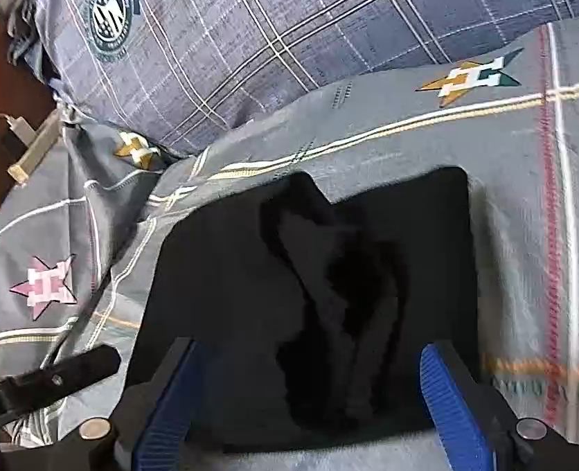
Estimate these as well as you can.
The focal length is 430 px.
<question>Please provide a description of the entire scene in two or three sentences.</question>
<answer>A folded piece of black fabric lies on a greyish-blue quilt decorated with plaid lines and star-shaped designs. Blue plaid fabric with a round emblem is visible at the top, and part of a brown object appears at the upper left. The dark fingers of a gripper extend into view from the lower corners.</answer>
<question>How far is the spot at 395,171 to the point at 321,297?</question>
<answer>Around 150 millimetres.</answer>
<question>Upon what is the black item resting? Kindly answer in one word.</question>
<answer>Quilt</answer>
<question>Camera-to-spot at 372,341 range?</question>
<answer>Around 175 millimetres.</answer>
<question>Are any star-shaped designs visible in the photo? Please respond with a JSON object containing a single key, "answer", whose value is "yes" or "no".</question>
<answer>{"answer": "yes"}</answer>
<question>Which is closer to where the photo was taken from, the spot at 214,215 or the point at 321,297?</question>
<answer>The point at 321,297.</answer>
